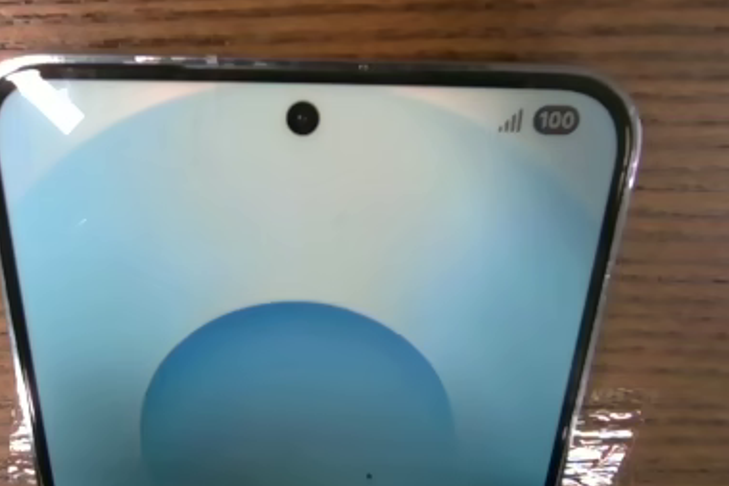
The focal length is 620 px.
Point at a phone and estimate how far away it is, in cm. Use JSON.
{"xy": [307, 235], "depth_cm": 6.9}
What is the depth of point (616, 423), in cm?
9.0
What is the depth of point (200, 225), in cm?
6.8
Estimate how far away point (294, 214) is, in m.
0.07
